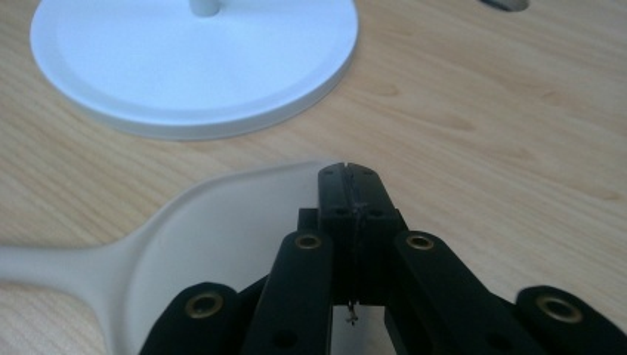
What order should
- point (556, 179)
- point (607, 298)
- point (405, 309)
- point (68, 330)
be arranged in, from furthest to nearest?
point (556, 179) → point (607, 298) → point (68, 330) → point (405, 309)

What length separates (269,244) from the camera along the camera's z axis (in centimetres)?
15.0

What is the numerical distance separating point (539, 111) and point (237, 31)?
0.208 metres

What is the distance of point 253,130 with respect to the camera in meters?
0.182

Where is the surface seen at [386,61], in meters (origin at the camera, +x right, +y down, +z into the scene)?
(0.052, -0.081, 0.225)

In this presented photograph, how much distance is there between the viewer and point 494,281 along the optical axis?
15.0 cm

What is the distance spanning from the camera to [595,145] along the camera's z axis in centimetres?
19.9

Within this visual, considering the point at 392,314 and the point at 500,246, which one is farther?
the point at 500,246

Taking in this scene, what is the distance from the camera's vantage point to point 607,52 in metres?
0.250

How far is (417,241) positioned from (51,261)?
0.504 ft

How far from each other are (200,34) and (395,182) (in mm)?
157

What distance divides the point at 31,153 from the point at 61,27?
8.9cm

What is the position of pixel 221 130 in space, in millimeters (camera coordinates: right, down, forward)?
(-50, -25, 176)

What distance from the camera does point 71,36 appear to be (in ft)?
0.646

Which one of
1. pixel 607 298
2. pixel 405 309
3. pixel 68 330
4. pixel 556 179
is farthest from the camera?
pixel 556 179

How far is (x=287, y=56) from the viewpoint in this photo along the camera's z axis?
207 mm

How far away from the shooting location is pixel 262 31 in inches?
8.60

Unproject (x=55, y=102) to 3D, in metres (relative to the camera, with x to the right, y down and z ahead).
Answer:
(-0.148, -0.043, 0.183)

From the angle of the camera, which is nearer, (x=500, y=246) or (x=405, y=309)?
(x=405, y=309)

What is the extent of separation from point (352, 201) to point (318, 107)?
12.0cm

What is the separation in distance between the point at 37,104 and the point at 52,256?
0.098m

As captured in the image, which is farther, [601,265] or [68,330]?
[601,265]

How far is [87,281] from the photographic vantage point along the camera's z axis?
0.135 m
